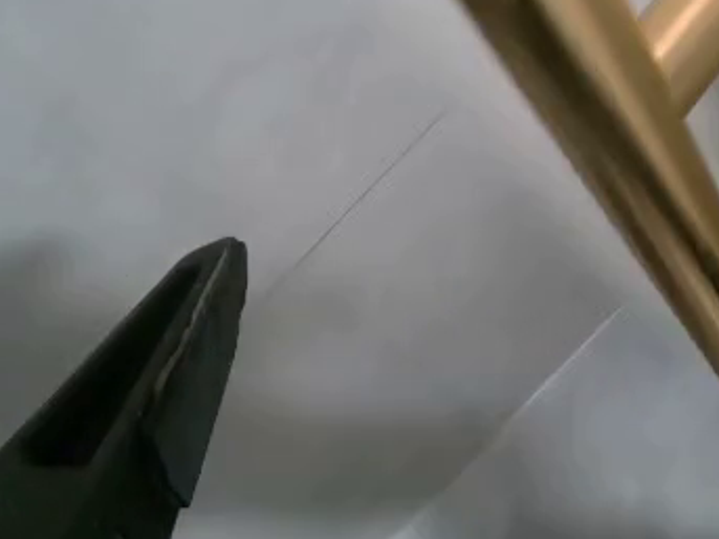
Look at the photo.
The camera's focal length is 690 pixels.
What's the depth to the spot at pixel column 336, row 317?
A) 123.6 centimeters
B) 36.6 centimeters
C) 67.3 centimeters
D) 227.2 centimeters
C
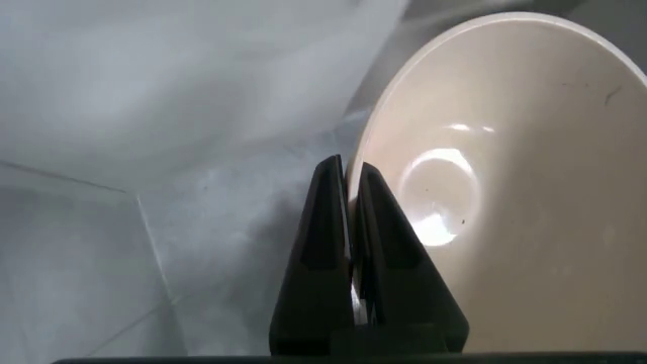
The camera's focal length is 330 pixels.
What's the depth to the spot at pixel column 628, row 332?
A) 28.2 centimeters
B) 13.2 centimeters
B
